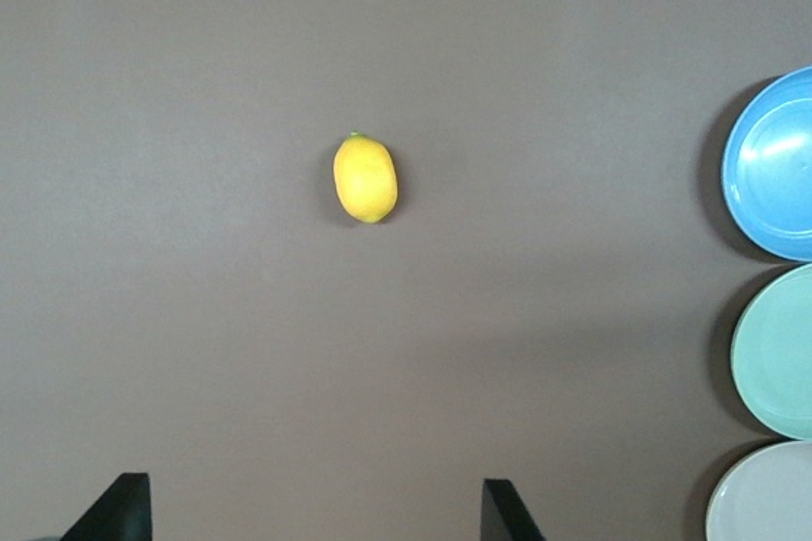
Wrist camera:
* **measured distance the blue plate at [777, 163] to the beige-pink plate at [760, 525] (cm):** 40.6
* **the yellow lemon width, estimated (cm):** 6.4
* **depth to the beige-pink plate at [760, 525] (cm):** 63.6
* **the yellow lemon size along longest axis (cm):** 9.5
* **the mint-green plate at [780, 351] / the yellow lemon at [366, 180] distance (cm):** 49.1
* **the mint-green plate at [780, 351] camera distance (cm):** 60.9
